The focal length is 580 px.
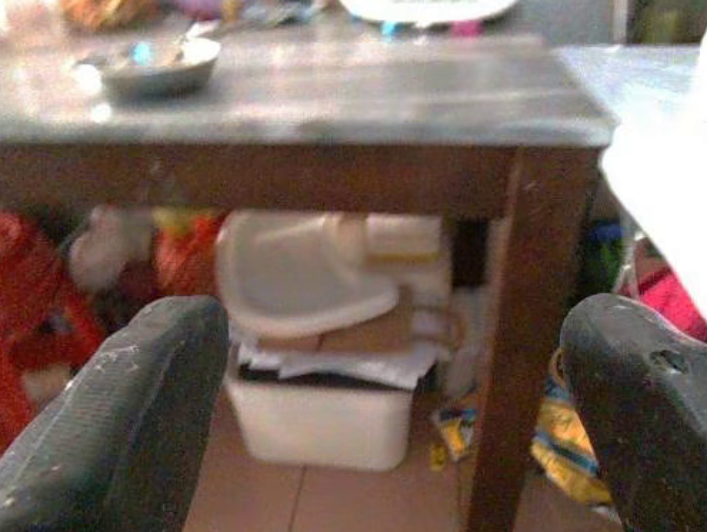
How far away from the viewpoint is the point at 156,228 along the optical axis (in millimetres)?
1148

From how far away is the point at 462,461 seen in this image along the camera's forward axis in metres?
1.01

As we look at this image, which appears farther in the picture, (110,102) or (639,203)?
(110,102)

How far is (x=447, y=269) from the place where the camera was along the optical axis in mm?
1059

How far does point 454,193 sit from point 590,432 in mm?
430

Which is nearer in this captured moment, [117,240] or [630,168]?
[630,168]

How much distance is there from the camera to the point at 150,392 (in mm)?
68

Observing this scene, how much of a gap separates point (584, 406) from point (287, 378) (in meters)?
0.86

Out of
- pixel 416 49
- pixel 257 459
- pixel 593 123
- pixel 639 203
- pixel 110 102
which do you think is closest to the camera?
pixel 639 203

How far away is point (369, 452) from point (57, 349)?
2.029 ft

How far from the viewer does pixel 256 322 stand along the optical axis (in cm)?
94.1

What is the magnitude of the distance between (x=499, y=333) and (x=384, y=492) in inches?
21.03

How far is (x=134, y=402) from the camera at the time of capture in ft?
0.21

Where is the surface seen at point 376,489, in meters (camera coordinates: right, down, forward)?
(0.039, 0.387, 0.984)

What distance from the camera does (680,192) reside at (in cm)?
32.9

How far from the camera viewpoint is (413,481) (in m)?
1.00

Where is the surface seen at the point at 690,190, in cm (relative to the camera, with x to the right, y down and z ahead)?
(18.9, -4.2, 32.4)

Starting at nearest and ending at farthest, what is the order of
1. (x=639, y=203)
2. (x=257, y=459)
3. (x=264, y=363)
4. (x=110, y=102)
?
(x=639, y=203), (x=110, y=102), (x=264, y=363), (x=257, y=459)

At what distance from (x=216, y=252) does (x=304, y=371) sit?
34.3 centimetres

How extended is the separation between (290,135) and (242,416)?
64.3cm

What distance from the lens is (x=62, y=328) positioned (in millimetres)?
1089

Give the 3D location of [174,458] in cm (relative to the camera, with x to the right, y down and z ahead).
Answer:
(-2.3, 2.5, 7.5)

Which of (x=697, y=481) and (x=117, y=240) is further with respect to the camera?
(x=117, y=240)
